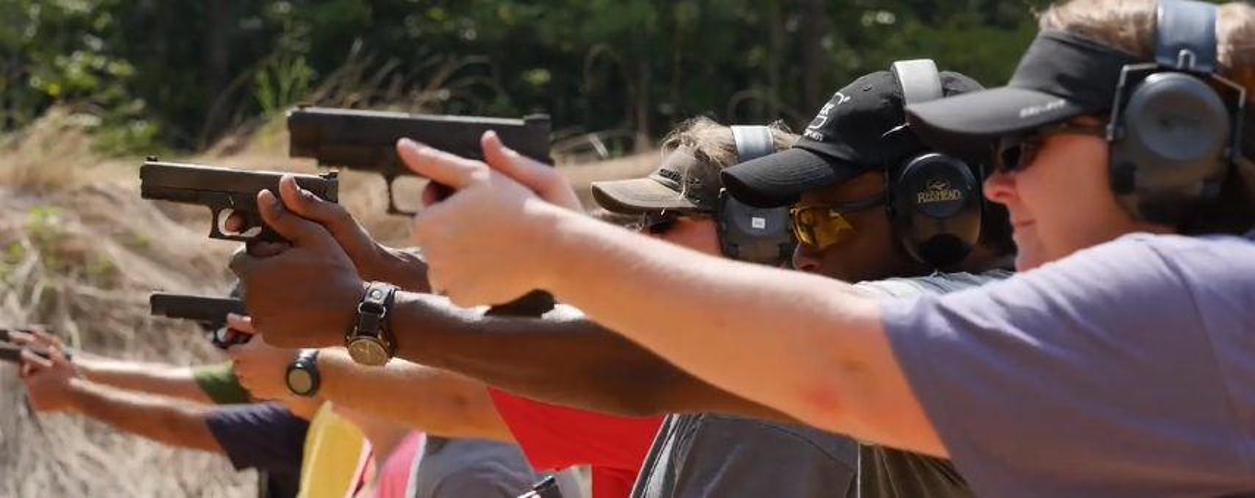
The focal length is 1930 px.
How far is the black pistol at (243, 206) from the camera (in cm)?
333.8
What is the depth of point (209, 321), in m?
6.234
